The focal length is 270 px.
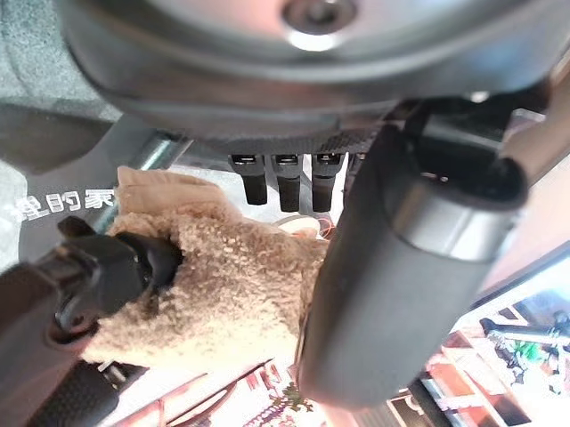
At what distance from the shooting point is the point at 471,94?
2.02 inches

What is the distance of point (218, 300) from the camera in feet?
0.36

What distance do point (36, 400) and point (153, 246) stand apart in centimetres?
6.2

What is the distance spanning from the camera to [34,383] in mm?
85

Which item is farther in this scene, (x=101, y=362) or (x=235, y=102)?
(x=101, y=362)

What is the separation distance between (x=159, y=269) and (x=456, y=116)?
0.11 m

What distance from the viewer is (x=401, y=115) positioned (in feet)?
0.19

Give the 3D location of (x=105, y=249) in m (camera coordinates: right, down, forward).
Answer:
(-0.074, 0.009, 0.103)

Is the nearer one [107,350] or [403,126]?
[403,126]

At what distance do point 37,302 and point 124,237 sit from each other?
4.0 centimetres

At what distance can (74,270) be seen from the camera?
0.301 feet

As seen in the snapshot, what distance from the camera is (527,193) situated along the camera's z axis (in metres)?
0.05

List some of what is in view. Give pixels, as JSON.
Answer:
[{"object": "cloth", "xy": [215, 294]}]

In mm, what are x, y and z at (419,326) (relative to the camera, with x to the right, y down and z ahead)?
(30, 26, 68)

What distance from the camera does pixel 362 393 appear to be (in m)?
0.09

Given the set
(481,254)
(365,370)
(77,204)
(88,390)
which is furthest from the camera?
(77,204)

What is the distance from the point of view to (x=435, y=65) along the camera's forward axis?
0.05 metres

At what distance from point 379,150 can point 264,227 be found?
0.08m
